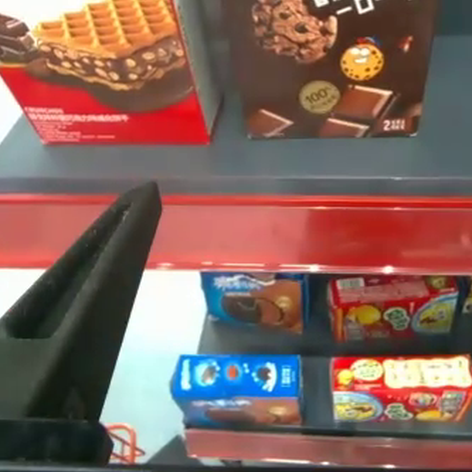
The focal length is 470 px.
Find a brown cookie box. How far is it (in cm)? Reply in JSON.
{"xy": [330, 54], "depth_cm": 19.6}
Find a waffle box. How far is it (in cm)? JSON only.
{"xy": [92, 54], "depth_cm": 19.1}
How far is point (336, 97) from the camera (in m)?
0.21
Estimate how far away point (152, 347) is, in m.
0.56
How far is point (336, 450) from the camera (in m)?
0.49
